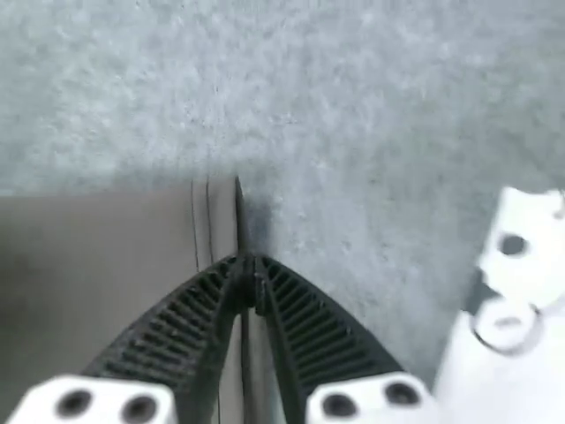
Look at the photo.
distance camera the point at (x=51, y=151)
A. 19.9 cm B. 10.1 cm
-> A
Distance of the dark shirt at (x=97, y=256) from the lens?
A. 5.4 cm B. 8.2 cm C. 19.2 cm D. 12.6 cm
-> C
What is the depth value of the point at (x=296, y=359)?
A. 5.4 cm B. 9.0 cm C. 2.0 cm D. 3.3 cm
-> B
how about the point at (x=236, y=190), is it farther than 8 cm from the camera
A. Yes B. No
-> A
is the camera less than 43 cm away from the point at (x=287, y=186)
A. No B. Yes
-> B
